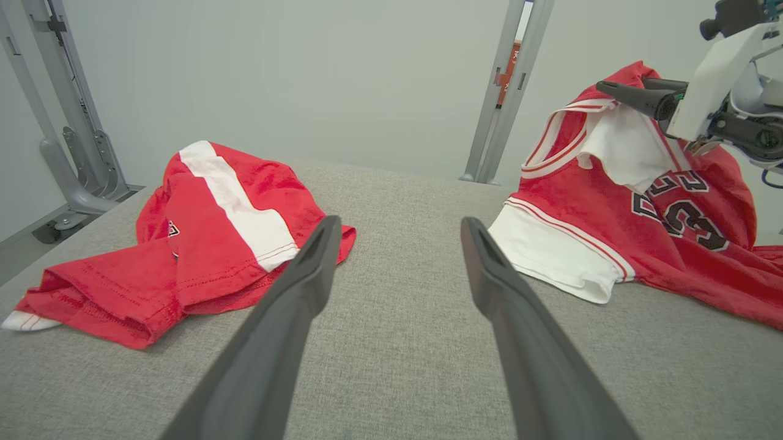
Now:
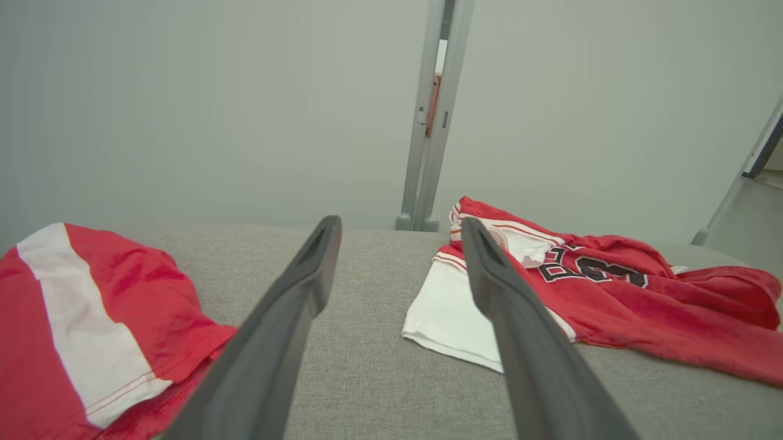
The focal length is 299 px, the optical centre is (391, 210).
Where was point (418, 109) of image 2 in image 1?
[495, 69]
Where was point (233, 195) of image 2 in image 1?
[315, 142]
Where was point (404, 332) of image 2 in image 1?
hidden
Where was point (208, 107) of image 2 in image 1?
[302, 59]
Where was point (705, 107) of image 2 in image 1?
out of view
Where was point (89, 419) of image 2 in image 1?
[259, 264]
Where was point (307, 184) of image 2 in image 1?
[381, 137]
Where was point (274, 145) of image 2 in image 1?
[356, 97]
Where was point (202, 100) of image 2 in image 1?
[298, 51]
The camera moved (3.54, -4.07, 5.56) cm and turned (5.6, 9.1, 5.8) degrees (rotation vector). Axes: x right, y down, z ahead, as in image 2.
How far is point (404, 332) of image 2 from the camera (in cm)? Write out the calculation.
Same point in image 1: hidden, so can't triangulate
Estimated depth ≈ 25.2 cm
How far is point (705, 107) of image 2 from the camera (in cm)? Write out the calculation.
Same point in image 1: out of view, so can't triangulate
Estimated depth ≈ 73.0 cm
